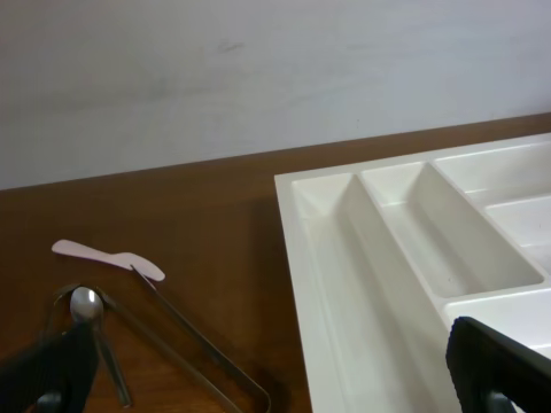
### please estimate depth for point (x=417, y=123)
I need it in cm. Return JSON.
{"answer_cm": 61.1}

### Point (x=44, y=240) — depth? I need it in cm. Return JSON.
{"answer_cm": 48.2}

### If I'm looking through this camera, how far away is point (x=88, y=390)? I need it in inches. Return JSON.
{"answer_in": 3.7}

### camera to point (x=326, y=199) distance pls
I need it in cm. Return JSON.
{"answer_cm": 43.0}

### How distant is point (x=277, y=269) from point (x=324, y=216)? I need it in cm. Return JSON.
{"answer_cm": 9.6}

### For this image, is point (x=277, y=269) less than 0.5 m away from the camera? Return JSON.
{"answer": true}

